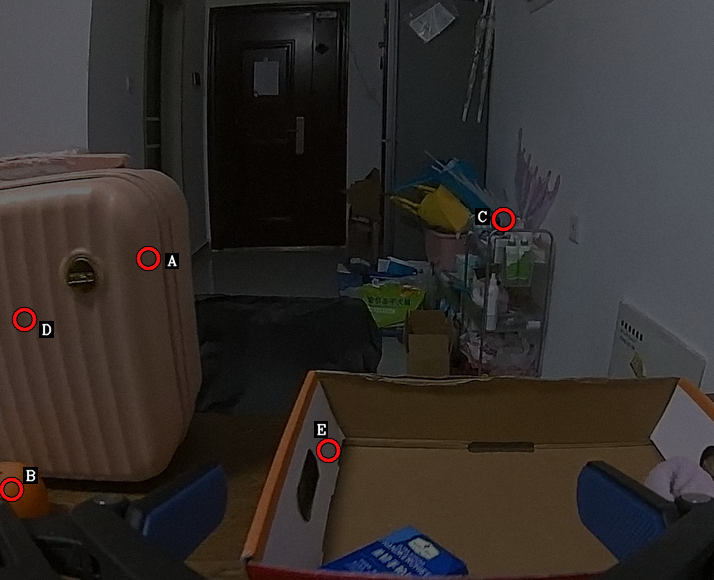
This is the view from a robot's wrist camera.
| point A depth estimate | 14.0 inches. |
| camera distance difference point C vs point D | 77.1 inches. |
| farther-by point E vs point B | 4.2 inches. |
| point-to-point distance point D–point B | 4.7 inches. |
